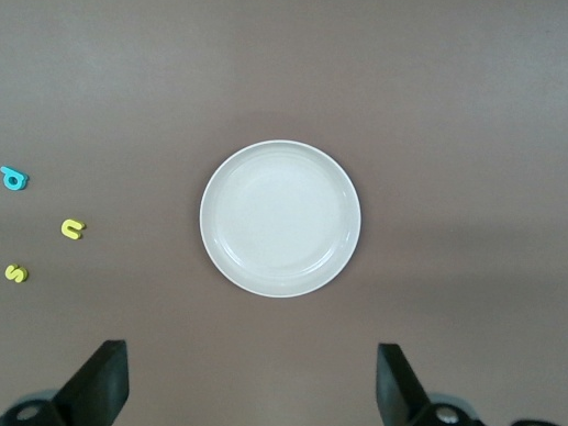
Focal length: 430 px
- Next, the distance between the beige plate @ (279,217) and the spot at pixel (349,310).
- 156 mm
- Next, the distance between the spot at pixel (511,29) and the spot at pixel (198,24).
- 376 mm
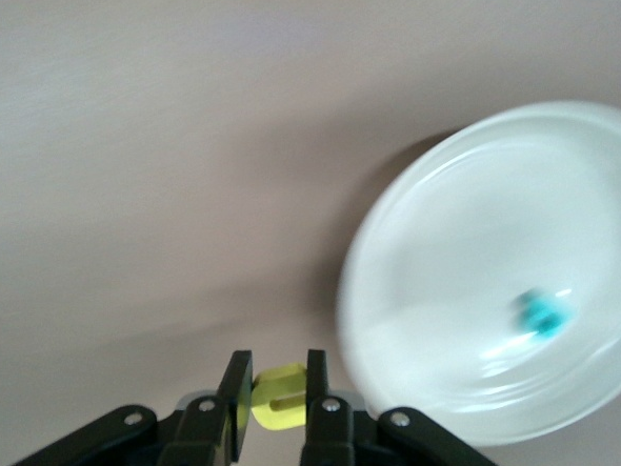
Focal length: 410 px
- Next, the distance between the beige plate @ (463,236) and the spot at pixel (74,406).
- 249 mm
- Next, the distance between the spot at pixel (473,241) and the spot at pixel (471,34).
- 108 mm
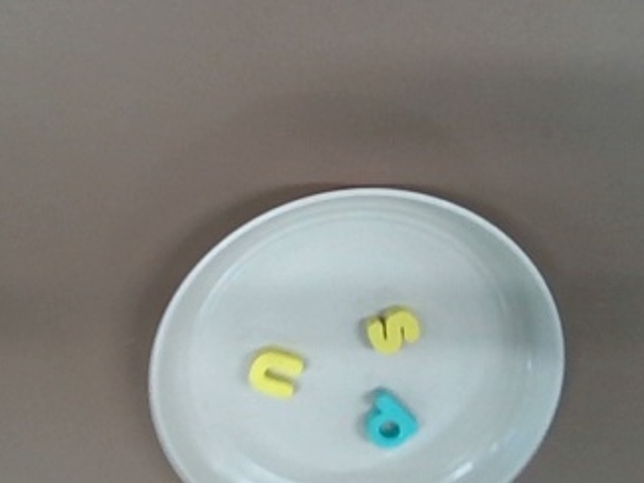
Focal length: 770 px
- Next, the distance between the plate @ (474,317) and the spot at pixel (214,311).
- 126 mm
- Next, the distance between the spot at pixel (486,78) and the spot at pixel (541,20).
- 32 mm
